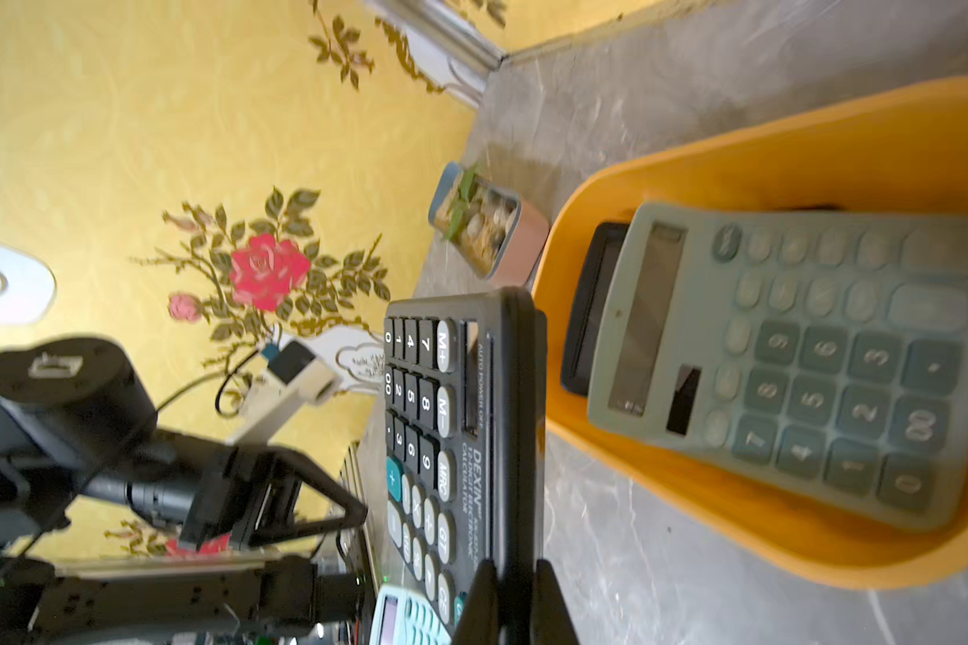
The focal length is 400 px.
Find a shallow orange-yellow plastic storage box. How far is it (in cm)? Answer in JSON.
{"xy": [952, 145], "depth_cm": 13.9}
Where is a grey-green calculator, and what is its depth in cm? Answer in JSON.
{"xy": [799, 334], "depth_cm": 18.2}
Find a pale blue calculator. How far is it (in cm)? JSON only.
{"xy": [407, 633], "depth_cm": 41.6}
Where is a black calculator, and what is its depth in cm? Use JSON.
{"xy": [439, 520], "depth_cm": 12.0}
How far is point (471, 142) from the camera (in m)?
0.652
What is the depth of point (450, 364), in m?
0.118
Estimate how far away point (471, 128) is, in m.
0.667
